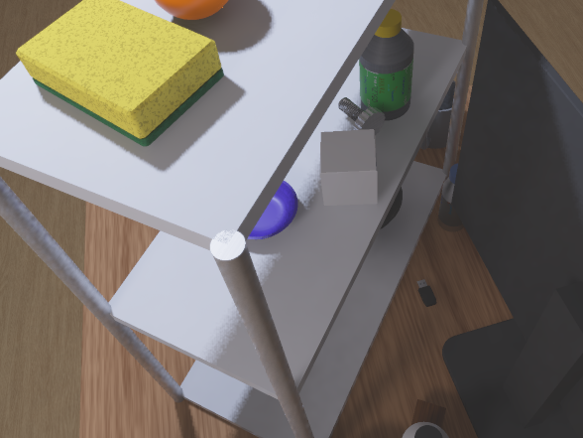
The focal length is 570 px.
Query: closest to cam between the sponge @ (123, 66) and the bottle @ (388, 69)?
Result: The sponge
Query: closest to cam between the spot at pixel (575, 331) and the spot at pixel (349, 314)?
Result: The spot at pixel (575, 331)
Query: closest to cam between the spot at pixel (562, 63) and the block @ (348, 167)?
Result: The block @ (348, 167)
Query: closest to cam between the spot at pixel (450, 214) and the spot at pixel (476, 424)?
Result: The spot at pixel (476, 424)
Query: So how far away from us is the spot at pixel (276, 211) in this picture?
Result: 611 mm
